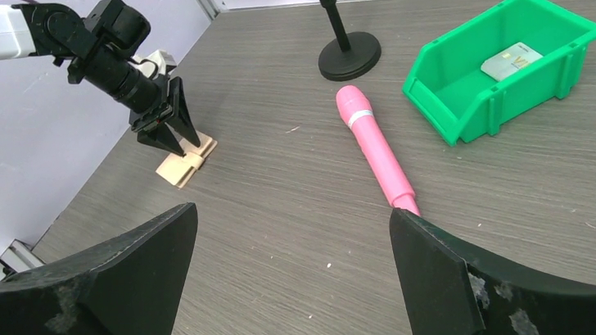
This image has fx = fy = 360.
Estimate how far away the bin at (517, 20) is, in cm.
44.2
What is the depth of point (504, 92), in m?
0.371
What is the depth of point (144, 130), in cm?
55.2
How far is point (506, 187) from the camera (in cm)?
38.9
